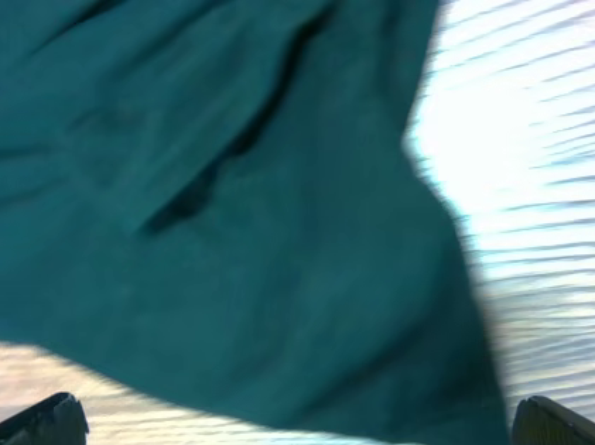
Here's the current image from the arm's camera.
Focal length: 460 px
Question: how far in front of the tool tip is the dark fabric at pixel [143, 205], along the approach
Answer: Approx. 12.6cm.

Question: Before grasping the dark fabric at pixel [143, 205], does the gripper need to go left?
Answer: yes

